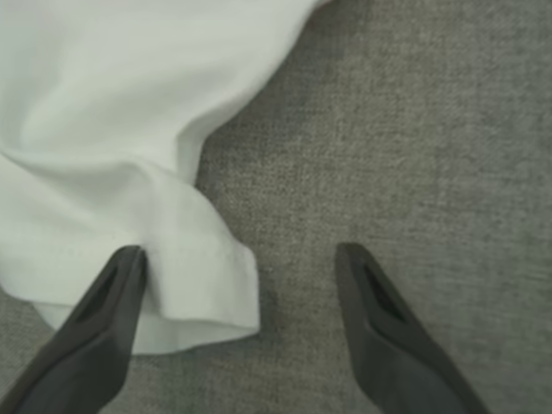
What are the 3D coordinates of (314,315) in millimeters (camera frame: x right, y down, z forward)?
(8, 23, 101)

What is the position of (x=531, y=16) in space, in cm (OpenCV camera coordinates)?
(5.1, -3.8, 10.3)

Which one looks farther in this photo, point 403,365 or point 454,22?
point 454,22

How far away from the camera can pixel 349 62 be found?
109mm

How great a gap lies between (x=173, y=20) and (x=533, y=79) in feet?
0.24

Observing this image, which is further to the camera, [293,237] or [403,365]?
[293,237]

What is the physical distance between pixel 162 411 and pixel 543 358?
78 mm

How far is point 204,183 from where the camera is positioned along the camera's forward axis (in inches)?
4.36

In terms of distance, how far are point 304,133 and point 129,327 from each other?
0.06 m

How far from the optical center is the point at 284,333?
10.2 centimetres

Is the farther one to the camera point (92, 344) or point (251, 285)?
point (251, 285)

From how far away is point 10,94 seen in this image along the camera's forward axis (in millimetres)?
104

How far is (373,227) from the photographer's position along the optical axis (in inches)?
3.98

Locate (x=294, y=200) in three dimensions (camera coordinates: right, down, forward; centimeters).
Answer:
(0.4, -0.1, 10.5)

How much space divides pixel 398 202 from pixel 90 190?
0.07 metres

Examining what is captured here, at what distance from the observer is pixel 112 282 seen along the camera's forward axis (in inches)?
3.51

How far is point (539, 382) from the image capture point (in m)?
0.09

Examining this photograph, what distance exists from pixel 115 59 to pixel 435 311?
0.08 metres

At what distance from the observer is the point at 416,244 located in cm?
9.9

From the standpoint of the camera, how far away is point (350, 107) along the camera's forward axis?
0.11 m

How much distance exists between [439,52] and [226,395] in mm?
86
